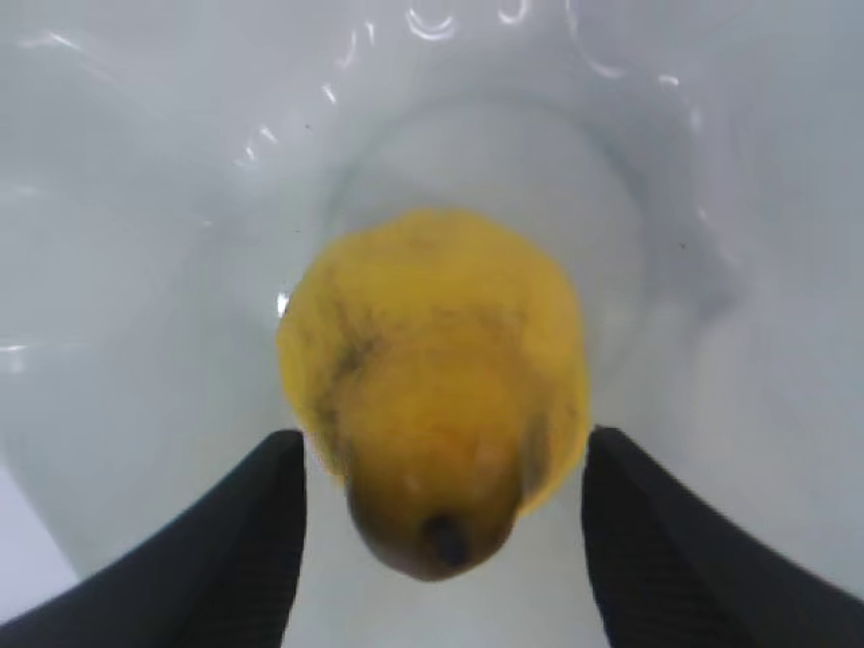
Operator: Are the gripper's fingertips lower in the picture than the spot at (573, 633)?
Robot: nope
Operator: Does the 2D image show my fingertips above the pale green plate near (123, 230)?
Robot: nope
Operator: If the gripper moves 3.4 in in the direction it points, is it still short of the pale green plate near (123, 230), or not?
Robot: nope
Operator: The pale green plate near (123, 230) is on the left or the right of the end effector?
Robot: left
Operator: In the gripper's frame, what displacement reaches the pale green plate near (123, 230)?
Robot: left by 3.3 in, up by 1.1 in and forward by 2.7 in
